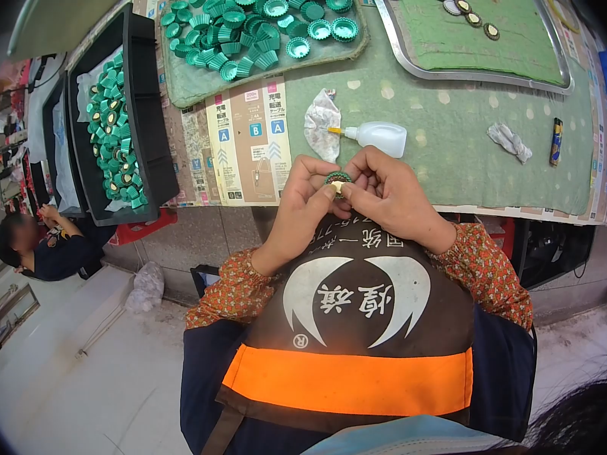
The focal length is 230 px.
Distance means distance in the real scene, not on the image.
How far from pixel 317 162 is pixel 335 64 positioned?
14.5 cm

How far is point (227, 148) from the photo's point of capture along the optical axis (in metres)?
0.354

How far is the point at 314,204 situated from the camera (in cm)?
25.0

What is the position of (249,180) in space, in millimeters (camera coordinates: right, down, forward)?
(-88, -76, 368)

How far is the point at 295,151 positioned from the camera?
327 millimetres

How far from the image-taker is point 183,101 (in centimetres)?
32.2

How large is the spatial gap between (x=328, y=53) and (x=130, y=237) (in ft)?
4.564

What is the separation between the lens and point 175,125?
1.186 ft

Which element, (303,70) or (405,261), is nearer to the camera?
(405,261)

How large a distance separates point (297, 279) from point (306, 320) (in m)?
0.055

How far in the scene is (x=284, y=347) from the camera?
8.34 inches

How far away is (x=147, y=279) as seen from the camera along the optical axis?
164.9 centimetres

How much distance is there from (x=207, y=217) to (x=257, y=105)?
4.010ft

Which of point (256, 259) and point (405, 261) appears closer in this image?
point (405, 261)

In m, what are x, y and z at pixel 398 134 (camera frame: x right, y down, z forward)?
(0.118, -0.115, 0.258)

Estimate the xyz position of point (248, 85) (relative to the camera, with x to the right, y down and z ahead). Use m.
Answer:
(-0.082, -0.215, 0.299)

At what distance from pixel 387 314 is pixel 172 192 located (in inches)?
16.65

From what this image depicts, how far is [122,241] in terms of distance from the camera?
1.067m

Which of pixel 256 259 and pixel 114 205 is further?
pixel 114 205

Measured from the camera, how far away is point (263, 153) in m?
0.341

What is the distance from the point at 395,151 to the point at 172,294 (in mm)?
2140

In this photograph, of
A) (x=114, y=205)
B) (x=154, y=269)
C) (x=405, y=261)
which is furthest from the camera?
(x=154, y=269)

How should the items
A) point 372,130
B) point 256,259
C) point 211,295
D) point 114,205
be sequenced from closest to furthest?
point 372,130
point 256,259
point 211,295
point 114,205
